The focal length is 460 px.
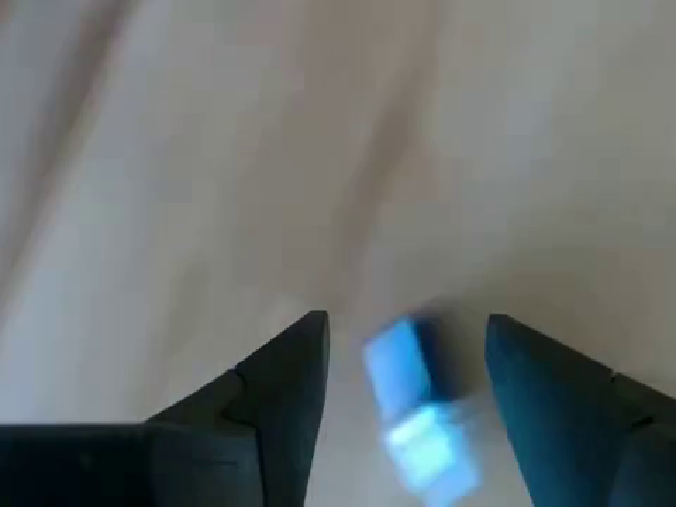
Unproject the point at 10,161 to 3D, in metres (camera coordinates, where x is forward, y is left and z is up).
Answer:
(0.162, 0.110, 0.031)

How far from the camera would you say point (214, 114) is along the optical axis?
0.150 meters

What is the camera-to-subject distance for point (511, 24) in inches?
5.26

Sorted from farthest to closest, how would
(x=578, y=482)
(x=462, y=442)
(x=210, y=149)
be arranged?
1. (x=210, y=149)
2. (x=462, y=442)
3. (x=578, y=482)

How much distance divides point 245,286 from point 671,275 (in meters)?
0.125

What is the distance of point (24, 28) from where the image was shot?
164 millimetres

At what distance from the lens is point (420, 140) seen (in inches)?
5.38

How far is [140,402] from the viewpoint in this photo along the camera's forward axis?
0.148 meters

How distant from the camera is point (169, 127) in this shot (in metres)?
0.152

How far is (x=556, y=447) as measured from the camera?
73 millimetres

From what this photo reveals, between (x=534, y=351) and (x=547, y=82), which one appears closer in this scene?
(x=534, y=351)

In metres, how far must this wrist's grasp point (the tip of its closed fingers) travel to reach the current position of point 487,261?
0.038

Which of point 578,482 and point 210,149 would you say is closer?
point 578,482

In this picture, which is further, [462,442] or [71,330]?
[71,330]

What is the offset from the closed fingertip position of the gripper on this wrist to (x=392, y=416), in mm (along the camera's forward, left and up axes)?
(25, 3, -28)

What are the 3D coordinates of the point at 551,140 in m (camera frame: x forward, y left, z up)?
(0.129, -0.063, 0.033)

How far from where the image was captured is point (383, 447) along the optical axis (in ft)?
0.436

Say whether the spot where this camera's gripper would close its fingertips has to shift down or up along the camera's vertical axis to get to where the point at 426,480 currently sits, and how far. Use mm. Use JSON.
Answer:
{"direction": "down", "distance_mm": 46}

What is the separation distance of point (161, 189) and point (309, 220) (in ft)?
0.164

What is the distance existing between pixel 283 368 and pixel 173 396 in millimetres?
86

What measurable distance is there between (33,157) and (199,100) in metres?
0.061

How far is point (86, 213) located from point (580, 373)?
0.498ft

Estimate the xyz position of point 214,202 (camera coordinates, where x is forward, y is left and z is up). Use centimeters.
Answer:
(14.8, 3.9, 1.6)

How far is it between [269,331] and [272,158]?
2.12 inches

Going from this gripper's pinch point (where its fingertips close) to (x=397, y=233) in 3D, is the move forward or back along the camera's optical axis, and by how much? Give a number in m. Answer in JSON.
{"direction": "forward", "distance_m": 0.028}

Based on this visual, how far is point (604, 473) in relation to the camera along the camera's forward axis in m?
0.061

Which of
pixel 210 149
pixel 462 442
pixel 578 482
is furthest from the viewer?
pixel 210 149
